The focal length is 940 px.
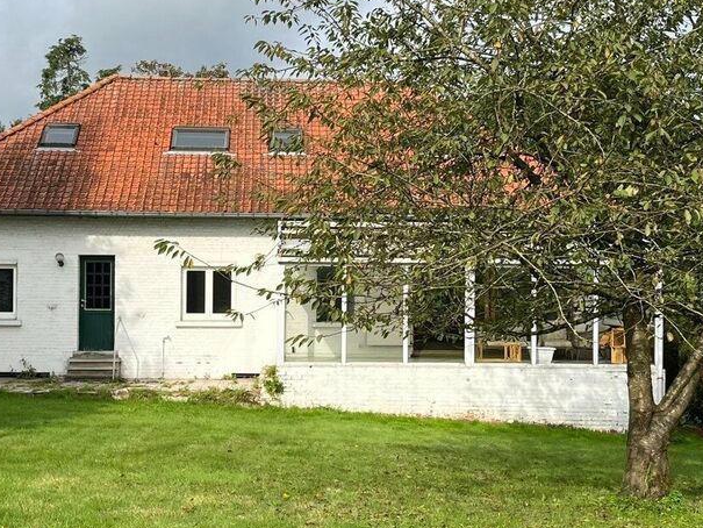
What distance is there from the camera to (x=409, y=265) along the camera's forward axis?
281 inches

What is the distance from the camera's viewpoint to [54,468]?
956cm

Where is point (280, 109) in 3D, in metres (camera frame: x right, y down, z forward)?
(-0.65, -1.40, 8.58)

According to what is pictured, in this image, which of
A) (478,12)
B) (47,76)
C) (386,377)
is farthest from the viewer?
(47,76)

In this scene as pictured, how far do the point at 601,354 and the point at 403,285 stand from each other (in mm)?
10780

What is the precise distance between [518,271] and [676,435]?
10.8 meters

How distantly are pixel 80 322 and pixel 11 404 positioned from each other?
3838 millimetres

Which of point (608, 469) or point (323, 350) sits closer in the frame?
point (608, 469)

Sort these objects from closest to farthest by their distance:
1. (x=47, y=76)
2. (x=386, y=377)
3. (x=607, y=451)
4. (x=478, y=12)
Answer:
1. (x=478, y=12)
2. (x=607, y=451)
3. (x=386, y=377)
4. (x=47, y=76)

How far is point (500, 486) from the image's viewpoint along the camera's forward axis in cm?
983

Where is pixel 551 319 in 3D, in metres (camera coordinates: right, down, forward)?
(1.91, 0.53, 9.03)

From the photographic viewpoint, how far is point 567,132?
682 cm

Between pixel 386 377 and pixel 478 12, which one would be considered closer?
pixel 478 12

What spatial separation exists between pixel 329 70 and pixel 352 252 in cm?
191

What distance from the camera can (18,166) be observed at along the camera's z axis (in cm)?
1938

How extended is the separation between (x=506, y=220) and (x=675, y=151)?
4.26 feet

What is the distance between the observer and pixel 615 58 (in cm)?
658

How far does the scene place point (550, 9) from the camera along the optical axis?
7258 millimetres

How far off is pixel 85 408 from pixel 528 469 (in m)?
7.32

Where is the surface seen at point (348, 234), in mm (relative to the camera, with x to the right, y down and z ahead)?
(-28, -226, 7198)

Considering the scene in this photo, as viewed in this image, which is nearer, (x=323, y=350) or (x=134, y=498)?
(x=134, y=498)

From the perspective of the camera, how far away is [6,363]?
18482 mm

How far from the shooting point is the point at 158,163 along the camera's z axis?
19.8m
